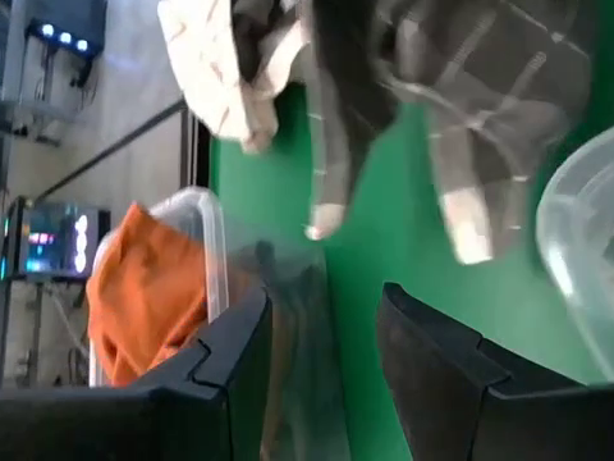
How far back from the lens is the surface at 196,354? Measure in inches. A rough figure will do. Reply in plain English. Along the camera's viewing axis, the surface at 196,354 is 3 in out.
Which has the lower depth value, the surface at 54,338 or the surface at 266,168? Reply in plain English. Of the surface at 54,338 and the surface at 266,168, the lower depth value goes to the surface at 266,168.
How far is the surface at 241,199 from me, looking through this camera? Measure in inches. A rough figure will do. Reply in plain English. Seen from the camera, the surface at 241,199 lies at a depth of 20 in.
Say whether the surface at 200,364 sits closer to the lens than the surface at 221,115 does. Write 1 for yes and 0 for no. 1
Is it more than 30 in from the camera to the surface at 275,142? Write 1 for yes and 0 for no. 0
